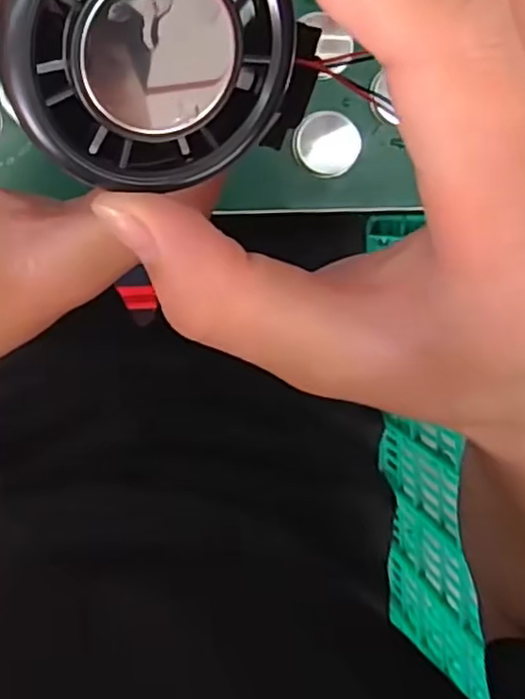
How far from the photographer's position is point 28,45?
0.102 meters

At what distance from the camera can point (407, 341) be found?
14.2cm

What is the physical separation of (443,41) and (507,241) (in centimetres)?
3.5

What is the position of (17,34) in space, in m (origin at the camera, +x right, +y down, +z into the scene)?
(-0.041, -0.052, 0.100)

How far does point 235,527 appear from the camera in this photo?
357mm

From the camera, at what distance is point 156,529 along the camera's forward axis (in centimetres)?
34.9

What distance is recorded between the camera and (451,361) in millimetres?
146

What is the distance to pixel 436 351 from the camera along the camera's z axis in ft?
0.468

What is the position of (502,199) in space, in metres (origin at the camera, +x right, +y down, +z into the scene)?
(0.037, -0.025, 0.113)

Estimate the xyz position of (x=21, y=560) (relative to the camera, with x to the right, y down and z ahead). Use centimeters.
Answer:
(-11.5, 9.7, 32.1)

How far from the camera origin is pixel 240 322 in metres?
0.133

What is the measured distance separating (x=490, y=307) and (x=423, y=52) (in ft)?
0.161

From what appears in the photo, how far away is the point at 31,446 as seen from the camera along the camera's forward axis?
1.361 feet

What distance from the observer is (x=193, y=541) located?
13.66 inches
